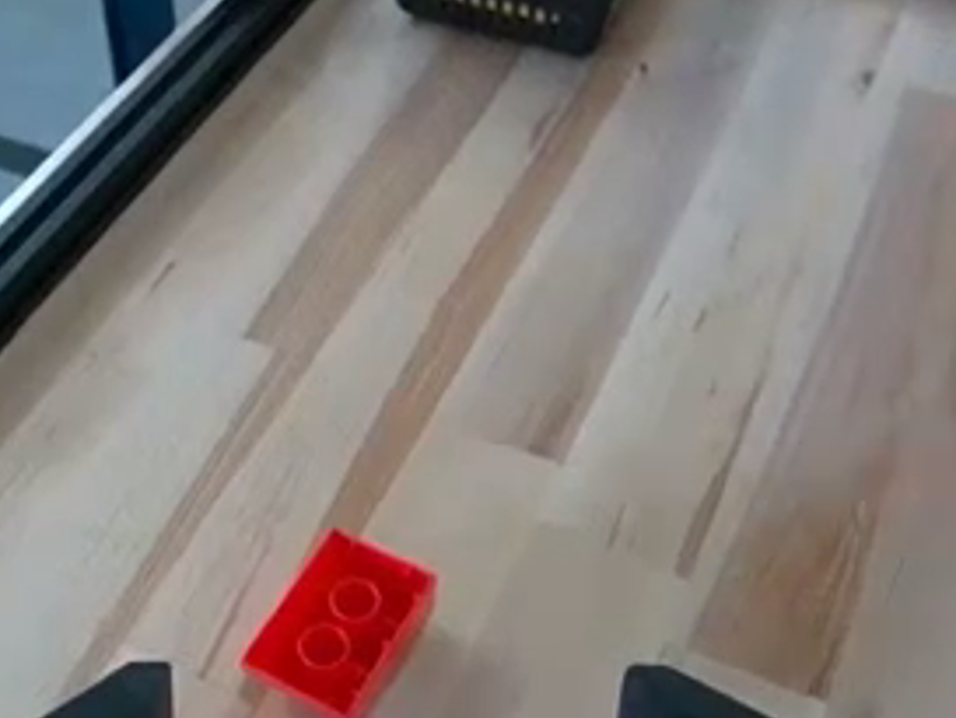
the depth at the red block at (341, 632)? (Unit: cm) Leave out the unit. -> 29.1
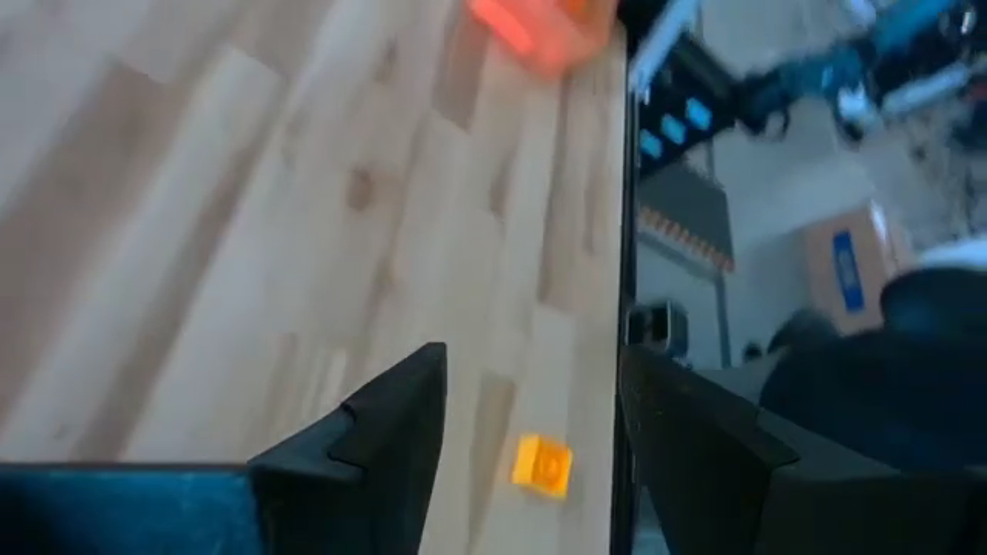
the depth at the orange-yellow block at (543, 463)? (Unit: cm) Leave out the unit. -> 33.9
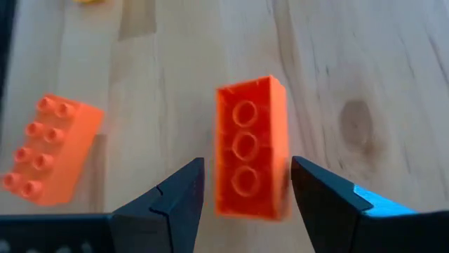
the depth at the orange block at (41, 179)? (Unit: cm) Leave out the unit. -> 12.7
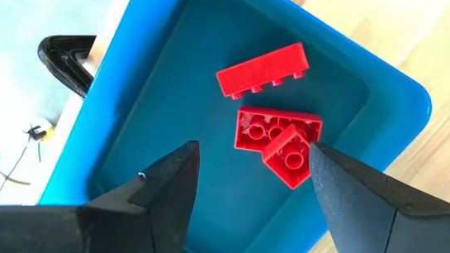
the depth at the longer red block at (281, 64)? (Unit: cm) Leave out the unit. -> 18.8
